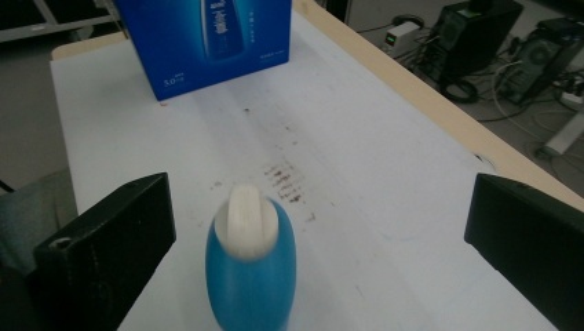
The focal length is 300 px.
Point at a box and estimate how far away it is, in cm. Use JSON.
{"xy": [205, 42], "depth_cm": 45.3}
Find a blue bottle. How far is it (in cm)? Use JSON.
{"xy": [249, 264], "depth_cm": 18.2}
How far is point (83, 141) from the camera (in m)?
0.432
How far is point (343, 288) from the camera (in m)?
0.314
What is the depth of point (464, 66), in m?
1.602
